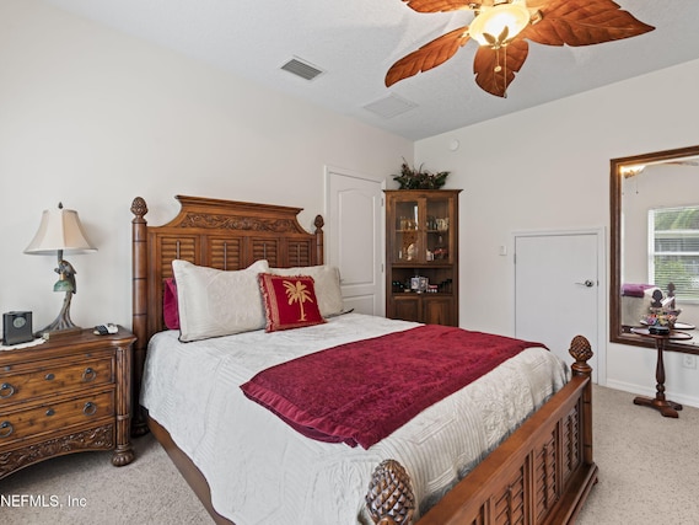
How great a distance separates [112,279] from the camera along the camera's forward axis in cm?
253

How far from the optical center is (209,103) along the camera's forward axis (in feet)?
9.84

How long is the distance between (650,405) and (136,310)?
418 cm

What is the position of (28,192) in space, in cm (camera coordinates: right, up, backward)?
(-205, 45, -221)

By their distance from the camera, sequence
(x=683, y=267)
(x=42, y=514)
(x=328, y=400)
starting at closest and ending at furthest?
1. (x=328, y=400)
2. (x=42, y=514)
3. (x=683, y=267)

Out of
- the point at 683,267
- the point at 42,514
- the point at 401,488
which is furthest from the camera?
the point at 683,267

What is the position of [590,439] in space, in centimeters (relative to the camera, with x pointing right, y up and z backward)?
(136, -100, -201)

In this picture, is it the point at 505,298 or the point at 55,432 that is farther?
the point at 505,298

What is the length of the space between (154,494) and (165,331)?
1.05 metres

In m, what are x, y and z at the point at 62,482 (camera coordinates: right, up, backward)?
(-1.64, -1.25, -1.98)

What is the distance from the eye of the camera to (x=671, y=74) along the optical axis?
316cm

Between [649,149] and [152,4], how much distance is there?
13.8 feet

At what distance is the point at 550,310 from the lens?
12.6 ft

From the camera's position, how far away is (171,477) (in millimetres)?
2029

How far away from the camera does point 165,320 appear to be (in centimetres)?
255

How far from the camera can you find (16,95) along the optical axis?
7.14 feet

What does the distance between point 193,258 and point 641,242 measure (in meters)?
4.01

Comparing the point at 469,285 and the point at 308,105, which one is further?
the point at 469,285

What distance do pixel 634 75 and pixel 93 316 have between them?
4978 millimetres

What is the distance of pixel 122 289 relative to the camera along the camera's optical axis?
2.58 metres

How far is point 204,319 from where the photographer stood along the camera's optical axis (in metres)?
2.29

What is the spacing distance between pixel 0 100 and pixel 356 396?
276 centimetres
